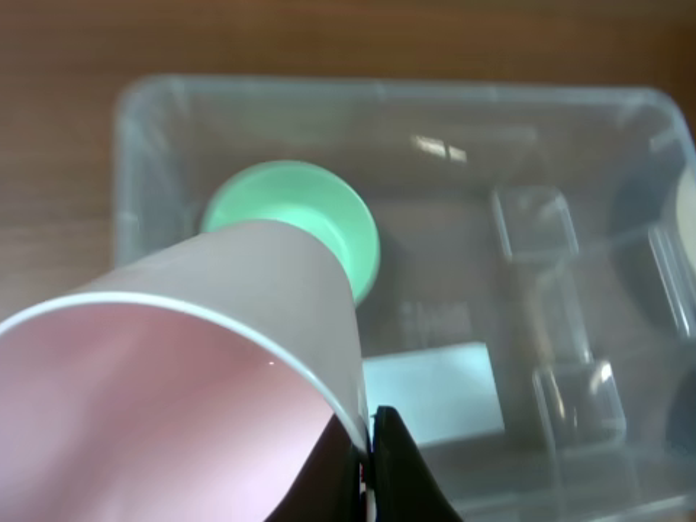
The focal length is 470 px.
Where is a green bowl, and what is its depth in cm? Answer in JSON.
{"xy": [290, 193], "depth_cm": 34.7}
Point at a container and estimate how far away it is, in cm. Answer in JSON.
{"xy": [512, 179], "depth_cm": 42.9}
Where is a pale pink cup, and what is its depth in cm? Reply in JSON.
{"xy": [145, 398], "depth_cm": 13.1}
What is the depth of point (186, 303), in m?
0.07
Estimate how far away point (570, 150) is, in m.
0.40
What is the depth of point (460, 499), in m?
0.36
